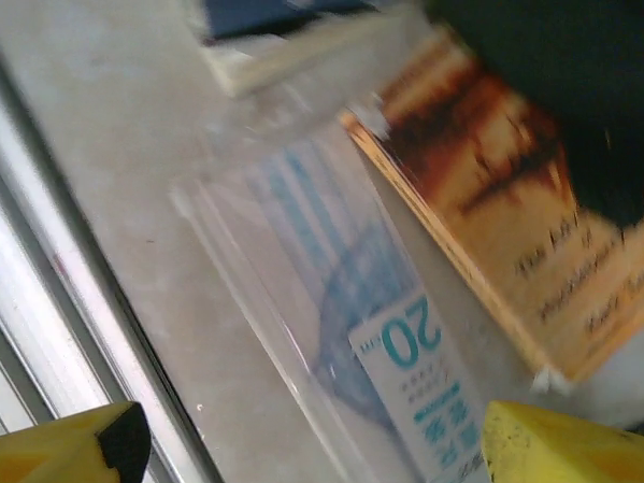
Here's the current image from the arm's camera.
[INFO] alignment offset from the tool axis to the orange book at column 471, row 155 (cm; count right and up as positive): [6.8, 3.5]
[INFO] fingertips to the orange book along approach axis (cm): 11.4
